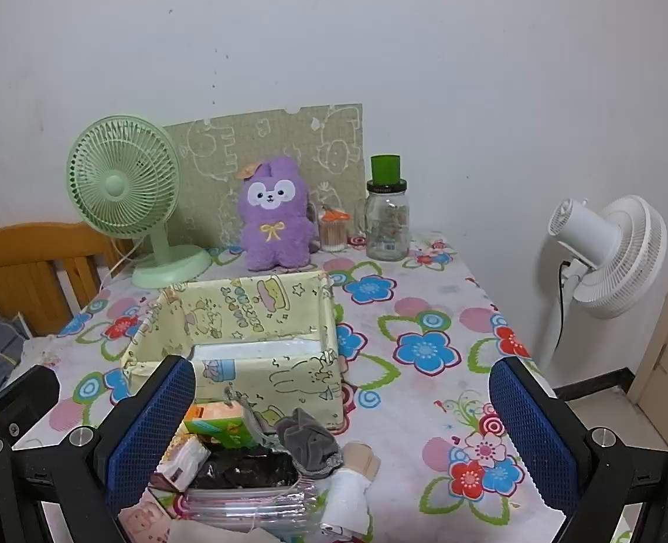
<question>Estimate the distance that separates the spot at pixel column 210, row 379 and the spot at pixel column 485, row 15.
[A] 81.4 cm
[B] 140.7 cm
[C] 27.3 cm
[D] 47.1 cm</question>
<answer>A</answer>
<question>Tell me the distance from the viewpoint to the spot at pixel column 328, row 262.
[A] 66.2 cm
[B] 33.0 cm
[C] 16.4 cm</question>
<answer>A</answer>
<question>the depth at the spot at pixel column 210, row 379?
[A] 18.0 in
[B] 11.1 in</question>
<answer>B</answer>
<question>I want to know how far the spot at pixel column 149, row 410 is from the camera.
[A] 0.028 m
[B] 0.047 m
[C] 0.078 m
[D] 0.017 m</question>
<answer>C</answer>
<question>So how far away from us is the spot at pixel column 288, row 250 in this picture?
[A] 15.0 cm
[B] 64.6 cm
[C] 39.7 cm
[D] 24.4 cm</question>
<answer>B</answer>
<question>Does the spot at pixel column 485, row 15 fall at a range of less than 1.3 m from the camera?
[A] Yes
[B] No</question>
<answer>A</answer>
